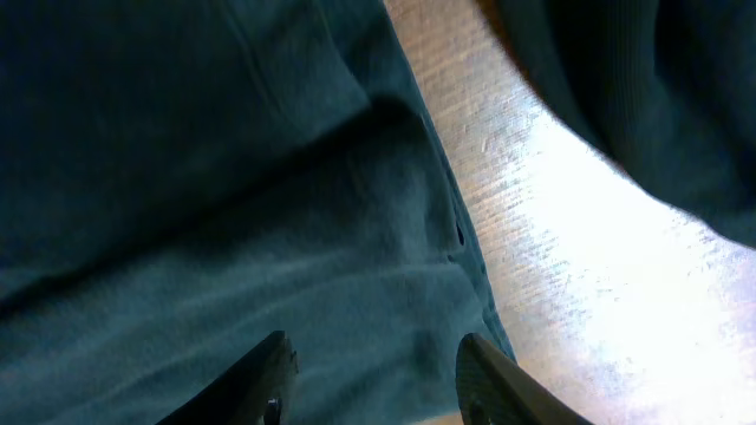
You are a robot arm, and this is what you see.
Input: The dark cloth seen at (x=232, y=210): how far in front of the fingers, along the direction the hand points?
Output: 3.8 centimetres
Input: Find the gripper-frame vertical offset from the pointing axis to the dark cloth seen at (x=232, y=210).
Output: up by 2.1 centimetres
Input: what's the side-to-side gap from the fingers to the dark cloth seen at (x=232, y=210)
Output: left by 4.5 centimetres
